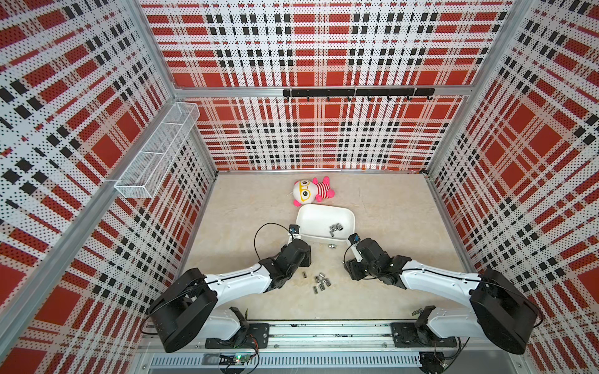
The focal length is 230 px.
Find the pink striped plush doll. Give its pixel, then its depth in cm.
(305, 191), 105.3 cm
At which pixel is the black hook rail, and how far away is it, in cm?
(307, 93), 89.8 cm
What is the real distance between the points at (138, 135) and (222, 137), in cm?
39.9
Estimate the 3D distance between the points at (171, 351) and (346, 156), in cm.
105.8
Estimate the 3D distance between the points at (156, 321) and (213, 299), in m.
0.107
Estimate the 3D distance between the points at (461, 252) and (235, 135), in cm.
114.7
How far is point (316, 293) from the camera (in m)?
0.835
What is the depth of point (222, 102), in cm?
96.2
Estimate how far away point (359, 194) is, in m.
1.139
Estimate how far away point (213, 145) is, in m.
1.156
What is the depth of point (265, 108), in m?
1.001
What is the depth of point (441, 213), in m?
1.089
